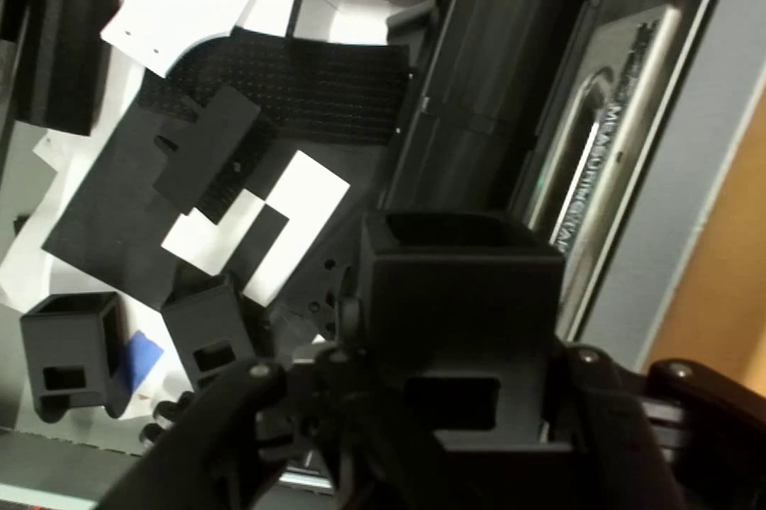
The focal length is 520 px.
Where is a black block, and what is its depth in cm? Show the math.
Position in the image: (71, 326)
Endpoints: (67, 294), (81, 406)
Span in the image = sqrt((81 - 67)^2 + (406 - 294)^2) = 113 px
Real span: about 7.2 cm
Depth = focal length * real span / span in the image = 520 * 7.2 / 113 = 33.1 cm
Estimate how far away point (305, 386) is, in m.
0.12
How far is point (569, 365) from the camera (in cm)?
12.5
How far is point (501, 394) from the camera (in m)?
0.13
